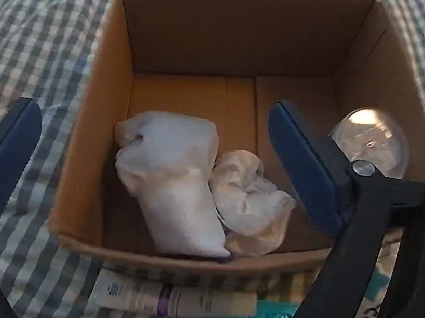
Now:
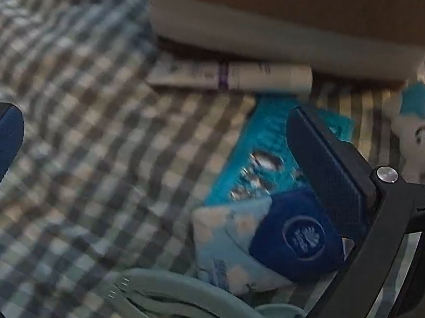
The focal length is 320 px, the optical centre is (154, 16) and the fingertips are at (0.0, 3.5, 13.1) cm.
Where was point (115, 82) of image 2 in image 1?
[63, 304]
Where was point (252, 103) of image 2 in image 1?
out of view
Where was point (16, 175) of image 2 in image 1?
out of view
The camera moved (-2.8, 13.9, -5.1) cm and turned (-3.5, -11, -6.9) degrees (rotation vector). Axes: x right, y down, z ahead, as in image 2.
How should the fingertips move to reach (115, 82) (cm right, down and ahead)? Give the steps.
In image 1: (63, 304)
Lens distortion: too large to triangulate
Depth by eye: about 22.1 cm
Right of the camera: about -2.8 cm
Down from the camera: about 4.7 cm
Offset = (right, down, depth) - fingertips = (-2.8, 4.7, 22.1) - (0.0, 3.5, 13.1) = (-2.8, 1.2, 9.0) cm
Is that point where the fingertips would close? no
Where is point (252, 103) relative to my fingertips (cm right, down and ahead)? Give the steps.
In image 1: out of view, so can't triangulate
Depth by eye: about 20.1 cm
Right of the camera: about 6.6 cm
Down from the camera: about 5.8 cm
Offset = (right, down, depth) - fingertips = (6.6, 5.8, 20.1) - (0.0, 3.5, 13.1) = (6.6, 2.3, 7.0) cm
Is that point where the fingertips would close? no
